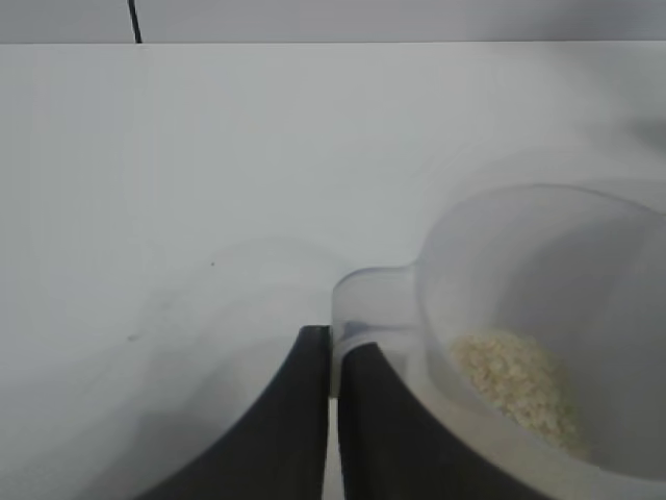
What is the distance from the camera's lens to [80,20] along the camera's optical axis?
1.077ft

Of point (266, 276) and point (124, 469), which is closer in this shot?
point (124, 469)

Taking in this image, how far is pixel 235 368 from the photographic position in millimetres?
190

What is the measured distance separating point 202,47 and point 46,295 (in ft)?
0.676

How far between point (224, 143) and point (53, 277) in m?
0.108

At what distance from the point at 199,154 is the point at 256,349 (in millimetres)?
120

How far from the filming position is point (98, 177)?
255mm

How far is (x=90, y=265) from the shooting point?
0.218 meters

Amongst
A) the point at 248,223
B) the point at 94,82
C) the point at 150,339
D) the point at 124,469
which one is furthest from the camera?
the point at 94,82

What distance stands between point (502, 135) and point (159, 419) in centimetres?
22.9

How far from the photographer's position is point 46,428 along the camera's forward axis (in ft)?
0.560

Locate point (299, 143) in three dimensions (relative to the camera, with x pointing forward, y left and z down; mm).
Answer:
(287, 22, -49)

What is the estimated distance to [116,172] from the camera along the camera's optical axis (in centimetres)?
25.9

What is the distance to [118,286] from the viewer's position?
0.211 meters

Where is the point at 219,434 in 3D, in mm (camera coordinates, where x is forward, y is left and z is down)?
(173, 39, 64)

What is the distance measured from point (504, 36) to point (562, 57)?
0.142 feet

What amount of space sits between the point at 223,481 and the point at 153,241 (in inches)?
7.09

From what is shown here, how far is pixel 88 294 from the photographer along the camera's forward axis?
0.682 ft

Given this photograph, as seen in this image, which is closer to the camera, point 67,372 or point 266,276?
point 67,372

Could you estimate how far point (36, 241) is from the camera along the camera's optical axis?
0.224 metres

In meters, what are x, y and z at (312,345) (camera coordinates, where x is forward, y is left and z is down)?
(0.106, 0.005, 0.022)

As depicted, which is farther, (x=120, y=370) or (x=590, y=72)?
(x=590, y=72)

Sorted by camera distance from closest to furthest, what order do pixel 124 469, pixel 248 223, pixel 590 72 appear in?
pixel 124 469
pixel 248 223
pixel 590 72
